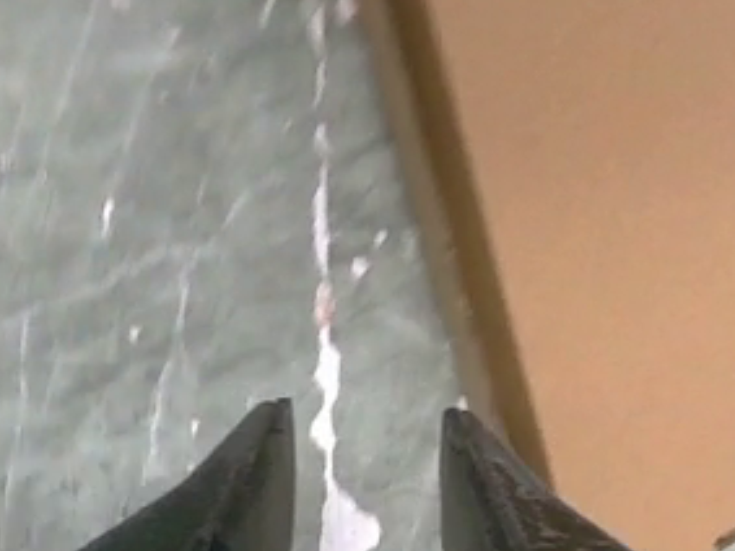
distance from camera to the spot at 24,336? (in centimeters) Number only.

20.9

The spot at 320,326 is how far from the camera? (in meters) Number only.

0.236

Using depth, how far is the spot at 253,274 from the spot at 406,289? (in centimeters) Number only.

3.9

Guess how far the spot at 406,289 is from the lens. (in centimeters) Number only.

24.4

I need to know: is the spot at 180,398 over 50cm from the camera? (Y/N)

N

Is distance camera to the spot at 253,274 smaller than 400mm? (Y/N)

Y

